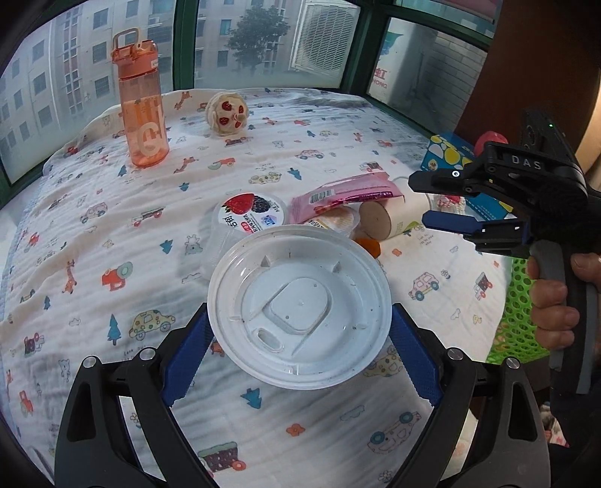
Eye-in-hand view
[request] Which is farther from the spot the photo was taken from, the spot at (271, 417) or the round white plastic lid at (299, 305)?
[reply] the spot at (271, 417)
[request] From where this photo was taken, how far away is the white paper cup at (394, 220)?
[reply] 251 mm
[request] Please report the distance between the lens and the pink foil wrapper at (346, 195).
[reply] 237 mm
[request] what depth is the small round plush toy at (227, 112) at
[reply] 357 mm
[request] How far off is the berry-labelled yogurt cup at (249, 216) from whoever took this picture?
[reply] 254 mm
[request] Which one is deeper in the image, the spot at (328, 74) or the white cartoon-print cloth at (112, 233)?
[reply] the spot at (328, 74)
[request] How much is the distance from the round white plastic lid at (299, 305) to the berry-labelled yogurt cup at (249, 216)?
[reply] 166 mm
